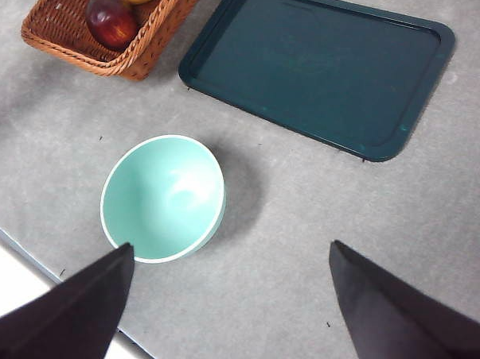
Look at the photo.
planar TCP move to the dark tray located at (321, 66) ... Right: 9.6 cm, up: 3.4 cm.
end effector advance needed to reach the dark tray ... 29.7 cm.
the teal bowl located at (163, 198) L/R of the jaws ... Left.
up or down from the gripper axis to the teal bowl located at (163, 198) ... Down.
